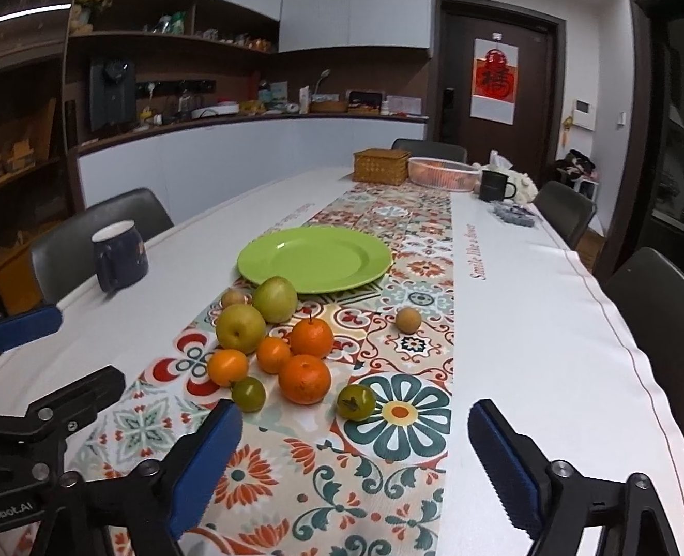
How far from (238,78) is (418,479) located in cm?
253.7

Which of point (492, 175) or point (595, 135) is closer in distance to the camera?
point (492, 175)

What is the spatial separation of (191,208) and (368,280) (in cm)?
122.2

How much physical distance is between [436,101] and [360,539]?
241.3 cm

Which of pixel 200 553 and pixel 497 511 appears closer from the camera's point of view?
pixel 200 553

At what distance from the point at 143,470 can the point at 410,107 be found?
7.759 ft

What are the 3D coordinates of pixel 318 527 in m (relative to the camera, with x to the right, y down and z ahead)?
(-0.017, 0.153, 0.154)

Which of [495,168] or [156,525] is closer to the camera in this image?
[156,525]

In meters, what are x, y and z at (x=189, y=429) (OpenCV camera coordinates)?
(-0.125, 0.118, 0.216)

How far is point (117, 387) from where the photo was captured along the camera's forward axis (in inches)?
4.52

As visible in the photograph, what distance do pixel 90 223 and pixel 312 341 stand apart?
57.5 cm

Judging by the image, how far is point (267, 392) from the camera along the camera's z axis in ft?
0.839

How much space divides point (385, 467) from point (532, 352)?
217 millimetres

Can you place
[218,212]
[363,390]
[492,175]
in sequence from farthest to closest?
[492,175] > [218,212] > [363,390]

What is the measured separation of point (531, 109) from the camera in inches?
73.42

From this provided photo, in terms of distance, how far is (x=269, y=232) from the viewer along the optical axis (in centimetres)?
59.7

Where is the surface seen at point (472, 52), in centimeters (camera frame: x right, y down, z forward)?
(94.2, -173.6, 181.4)

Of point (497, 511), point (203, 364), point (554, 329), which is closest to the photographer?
point (497, 511)

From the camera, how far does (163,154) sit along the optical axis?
1.086 metres

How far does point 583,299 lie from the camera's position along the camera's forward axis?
40.5 centimetres

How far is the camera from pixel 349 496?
17.4 centimetres

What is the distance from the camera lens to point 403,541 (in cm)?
14.3

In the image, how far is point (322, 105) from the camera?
2007 millimetres
